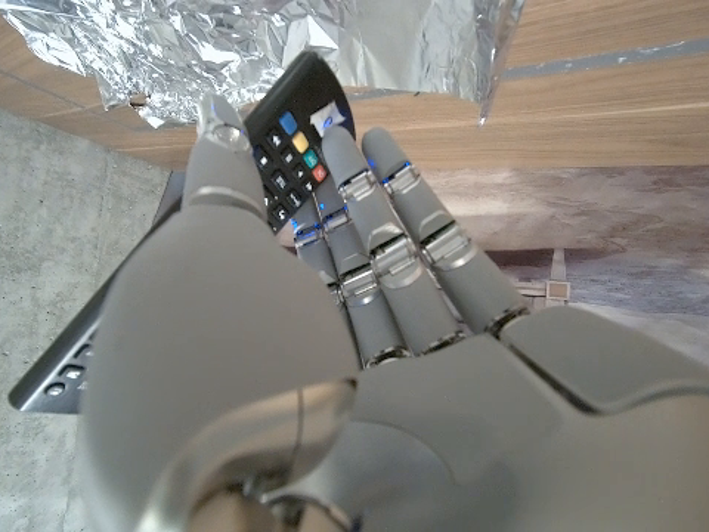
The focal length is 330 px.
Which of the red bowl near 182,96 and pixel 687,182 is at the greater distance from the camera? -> can't see any red bowl
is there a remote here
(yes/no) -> yes
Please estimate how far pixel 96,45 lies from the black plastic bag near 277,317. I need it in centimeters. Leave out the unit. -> not in the image
